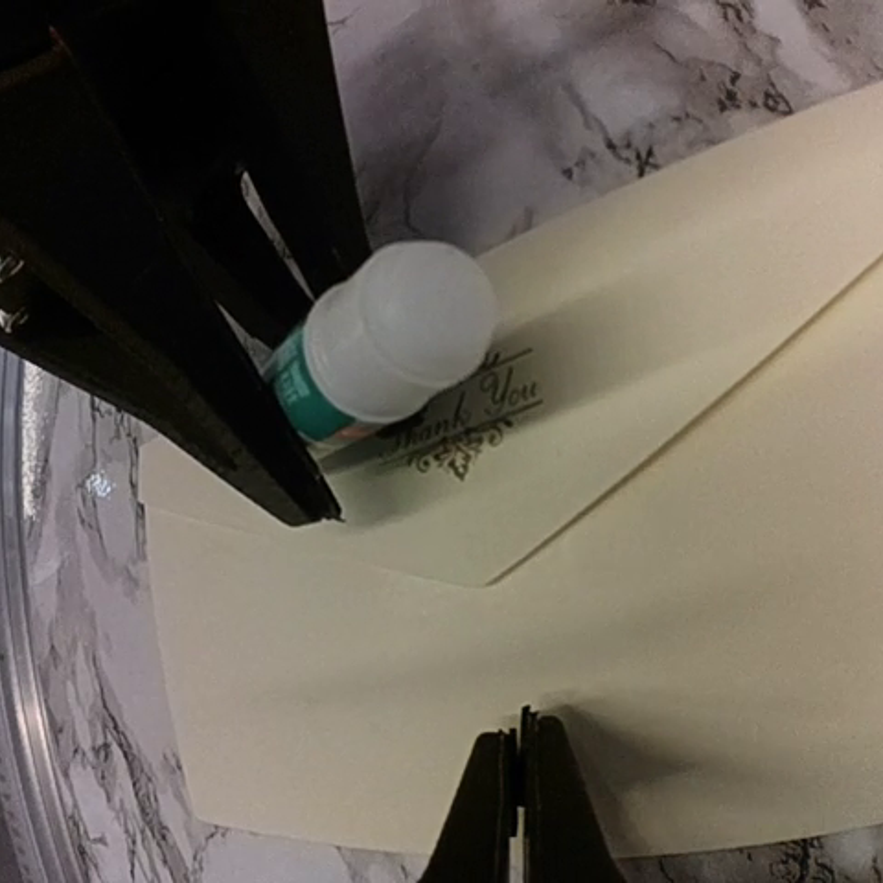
Wider than 40 millimeters? I mean the glue tube.
A) No
B) Yes
A) No
distance from the glue tube seen at (398, 332) to the envelope seen at (771, 534)?
A) 25 millimeters
B) 91 millimeters
C) 38 millimeters
D) 59 millimeters
D) 59 millimeters
